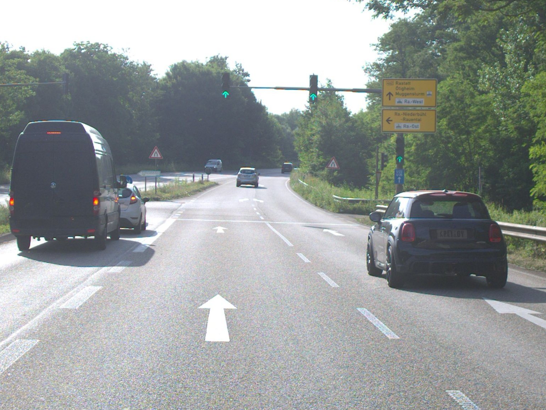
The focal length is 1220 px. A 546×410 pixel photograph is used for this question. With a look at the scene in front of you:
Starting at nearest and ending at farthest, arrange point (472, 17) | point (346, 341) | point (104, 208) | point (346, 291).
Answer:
1. point (346, 341)
2. point (346, 291)
3. point (104, 208)
4. point (472, 17)

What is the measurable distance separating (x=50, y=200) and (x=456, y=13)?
10.6m

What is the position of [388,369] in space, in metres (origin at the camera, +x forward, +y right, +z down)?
(10.35, 0.97, 1.37)

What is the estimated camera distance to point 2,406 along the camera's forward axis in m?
8.27

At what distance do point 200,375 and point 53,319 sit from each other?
398 centimetres

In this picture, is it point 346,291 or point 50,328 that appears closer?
point 50,328

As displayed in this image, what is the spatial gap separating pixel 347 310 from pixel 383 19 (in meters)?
17.8

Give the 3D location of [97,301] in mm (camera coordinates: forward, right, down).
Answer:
(15539, -2237, 1225)

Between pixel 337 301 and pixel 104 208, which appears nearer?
pixel 337 301

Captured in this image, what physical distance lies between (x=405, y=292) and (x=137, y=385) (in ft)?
28.7

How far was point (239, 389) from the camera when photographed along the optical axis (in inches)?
367

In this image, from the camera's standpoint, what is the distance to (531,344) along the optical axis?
11973 millimetres

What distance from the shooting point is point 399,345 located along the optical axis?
11.9 m

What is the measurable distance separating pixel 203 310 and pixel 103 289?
2871 millimetres

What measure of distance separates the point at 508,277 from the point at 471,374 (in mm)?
6941

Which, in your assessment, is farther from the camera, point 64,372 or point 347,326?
point 347,326

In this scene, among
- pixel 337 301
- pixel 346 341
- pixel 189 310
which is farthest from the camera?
pixel 337 301

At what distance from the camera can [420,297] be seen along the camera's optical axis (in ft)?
55.9

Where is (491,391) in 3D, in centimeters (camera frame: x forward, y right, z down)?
(918, 163, 138)

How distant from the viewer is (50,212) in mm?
25866

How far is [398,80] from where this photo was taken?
51532mm

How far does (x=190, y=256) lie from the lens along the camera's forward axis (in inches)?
996

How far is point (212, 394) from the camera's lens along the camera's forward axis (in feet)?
29.5
